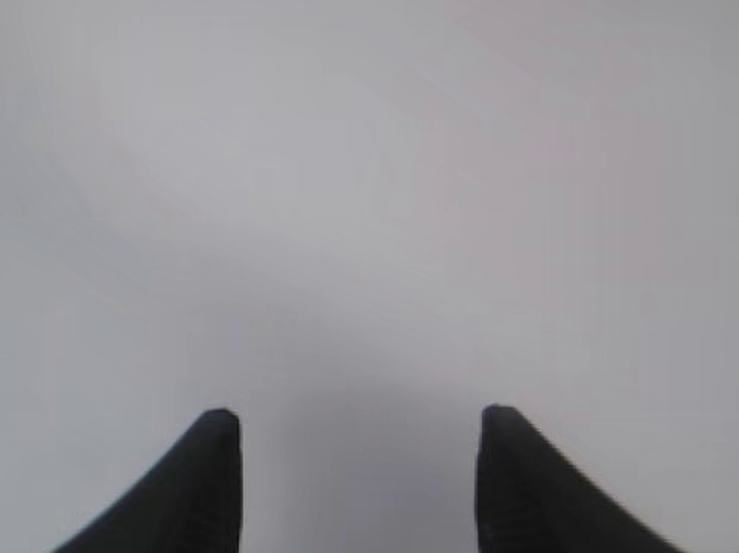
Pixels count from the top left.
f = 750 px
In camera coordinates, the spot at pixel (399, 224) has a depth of 28.7 cm.
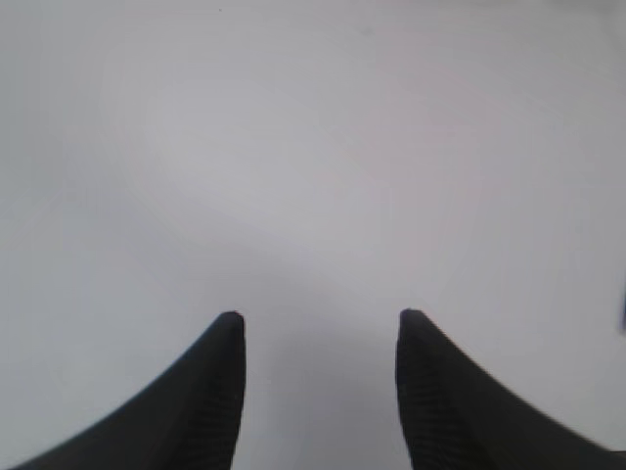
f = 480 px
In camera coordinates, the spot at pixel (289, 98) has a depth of 29.4 cm.
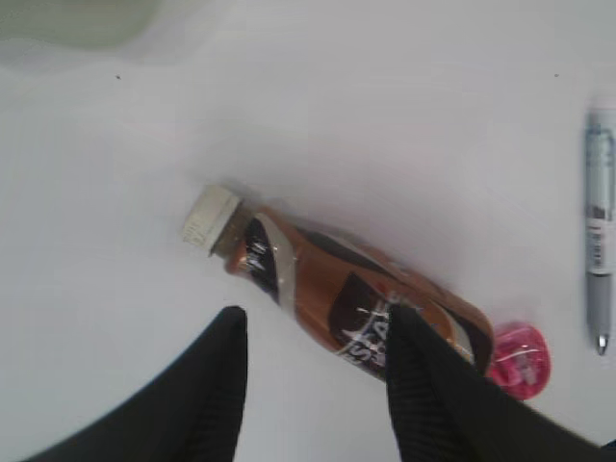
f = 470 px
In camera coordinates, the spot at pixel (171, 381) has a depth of 8.3 cm.
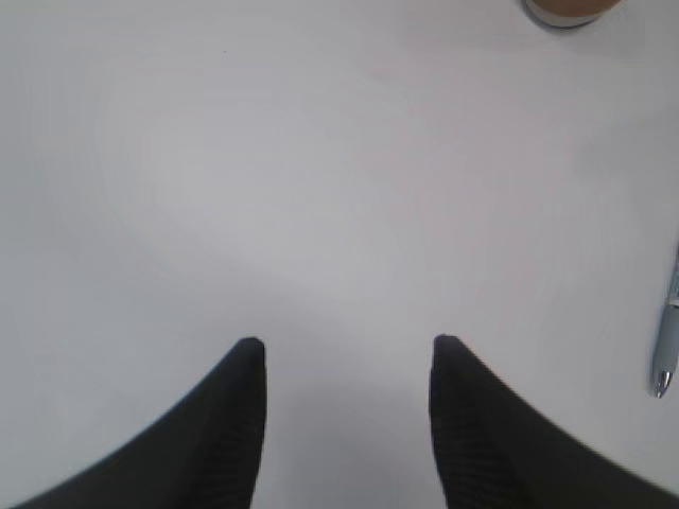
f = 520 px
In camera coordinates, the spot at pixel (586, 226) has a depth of 31.8 cm.
